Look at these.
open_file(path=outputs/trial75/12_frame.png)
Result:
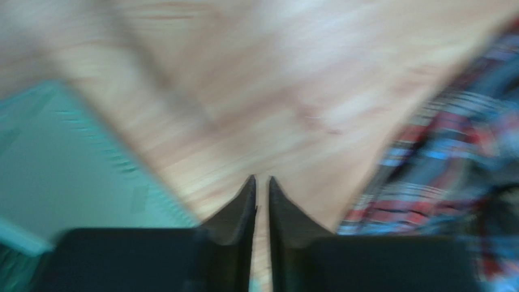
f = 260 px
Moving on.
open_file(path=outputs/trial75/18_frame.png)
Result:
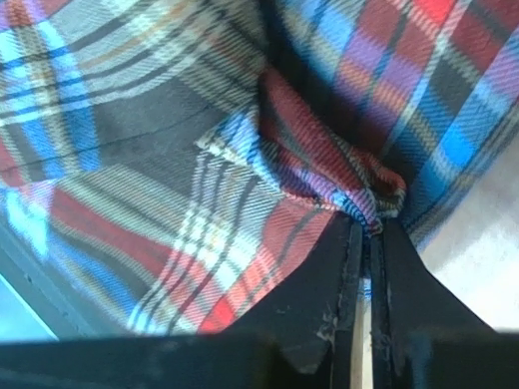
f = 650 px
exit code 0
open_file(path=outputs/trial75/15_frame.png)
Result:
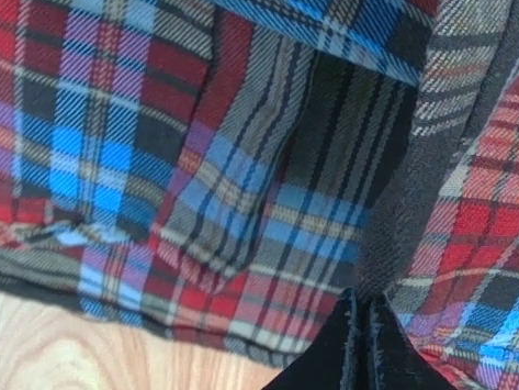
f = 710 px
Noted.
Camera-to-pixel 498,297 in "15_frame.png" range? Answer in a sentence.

The camera sees pixel 498,297 in "15_frame.png" at a depth of 20 centimetres.

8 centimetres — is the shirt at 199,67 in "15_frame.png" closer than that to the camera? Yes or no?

No

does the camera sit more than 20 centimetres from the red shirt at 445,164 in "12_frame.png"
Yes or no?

Yes

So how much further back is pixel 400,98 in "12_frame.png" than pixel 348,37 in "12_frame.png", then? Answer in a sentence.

Taking pixel 348,37 in "12_frame.png" as the reference, pixel 400,98 in "12_frame.png" is farther away by 4 centimetres.

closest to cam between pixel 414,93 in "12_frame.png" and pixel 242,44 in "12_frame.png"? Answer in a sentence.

Of pixel 242,44 in "12_frame.png" and pixel 414,93 in "12_frame.png", the one nearer the lens is pixel 242,44 in "12_frame.png".

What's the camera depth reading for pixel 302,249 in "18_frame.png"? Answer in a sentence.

The camera's distance to pixel 302,249 in "18_frame.png" comes out to 16 centimetres.

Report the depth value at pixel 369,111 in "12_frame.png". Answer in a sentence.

The distance from the camera to pixel 369,111 in "12_frame.png" is 22 centimetres.

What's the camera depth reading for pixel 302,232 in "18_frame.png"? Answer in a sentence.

Pixel 302,232 in "18_frame.png" sits 16 centimetres from the camera.

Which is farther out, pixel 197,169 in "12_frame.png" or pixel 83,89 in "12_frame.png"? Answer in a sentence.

Of pixel 197,169 in "12_frame.png" and pixel 83,89 in "12_frame.png", the one sitting further away is pixel 197,169 in "12_frame.png".

